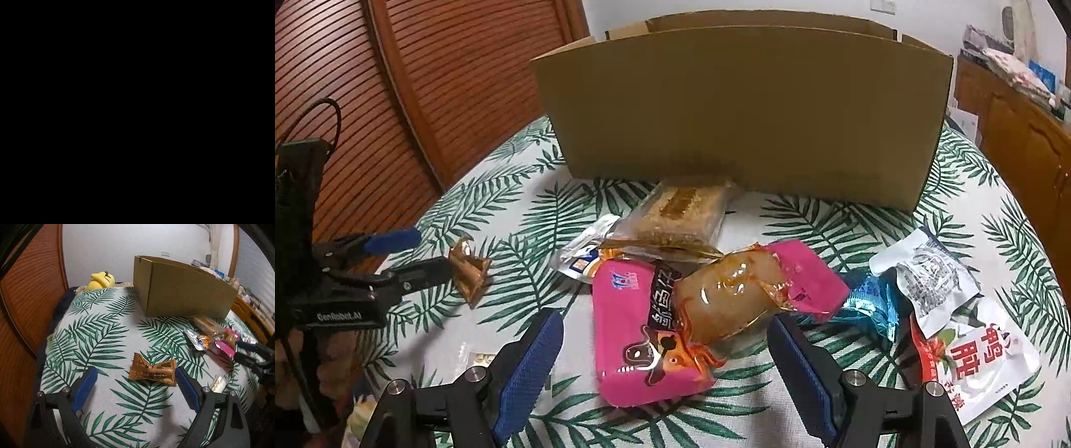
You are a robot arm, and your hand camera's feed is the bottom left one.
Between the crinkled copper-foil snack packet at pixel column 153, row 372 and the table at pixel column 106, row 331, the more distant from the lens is the table.
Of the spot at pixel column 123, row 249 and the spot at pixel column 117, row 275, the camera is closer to the spot at pixel column 123, row 249.
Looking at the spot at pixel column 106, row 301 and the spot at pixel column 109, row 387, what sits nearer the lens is the spot at pixel column 109, row 387.
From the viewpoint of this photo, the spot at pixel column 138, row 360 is 137 mm away.
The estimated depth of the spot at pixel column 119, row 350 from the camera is 168 mm.
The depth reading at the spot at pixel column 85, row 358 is 153 mm.
